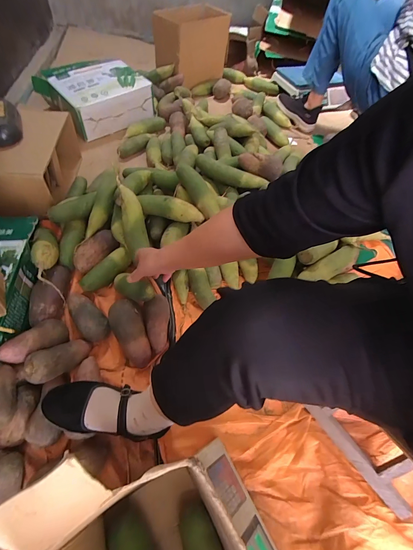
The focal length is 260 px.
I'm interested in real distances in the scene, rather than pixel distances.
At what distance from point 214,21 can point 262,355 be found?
1.747 m

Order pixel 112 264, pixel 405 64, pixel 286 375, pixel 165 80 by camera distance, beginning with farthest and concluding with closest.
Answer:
pixel 165 80 → pixel 405 64 → pixel 112 264 → pixel 286 375

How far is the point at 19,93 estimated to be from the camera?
1134 millimetres

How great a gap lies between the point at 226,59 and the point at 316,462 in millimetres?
1962

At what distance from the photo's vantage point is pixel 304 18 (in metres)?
1.574

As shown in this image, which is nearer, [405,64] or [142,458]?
[142,458]

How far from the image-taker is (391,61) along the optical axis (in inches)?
36.51

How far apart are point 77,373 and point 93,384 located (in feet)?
0.244

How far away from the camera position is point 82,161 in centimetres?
104.2

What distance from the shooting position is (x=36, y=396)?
1.689 feet

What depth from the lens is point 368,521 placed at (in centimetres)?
48.8

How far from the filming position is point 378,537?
483 millimetres

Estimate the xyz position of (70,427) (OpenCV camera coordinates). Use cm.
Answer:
(-24.1, 26.8, 43.9)

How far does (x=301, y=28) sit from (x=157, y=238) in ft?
5.744

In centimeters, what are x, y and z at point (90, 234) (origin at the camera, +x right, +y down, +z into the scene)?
(-34.9, -11.9, 74.6)

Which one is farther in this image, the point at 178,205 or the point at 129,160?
the point at 129,160

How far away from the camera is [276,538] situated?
1.527 feet

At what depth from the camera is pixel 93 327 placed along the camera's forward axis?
595mm

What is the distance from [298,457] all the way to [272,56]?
6.764 ft

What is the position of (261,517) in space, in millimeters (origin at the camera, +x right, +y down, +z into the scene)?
(97, 446, 484)

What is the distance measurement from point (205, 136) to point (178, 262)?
2.668ft

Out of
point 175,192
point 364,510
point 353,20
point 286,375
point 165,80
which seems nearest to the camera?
point 286,375

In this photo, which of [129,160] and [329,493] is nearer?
[329,493]
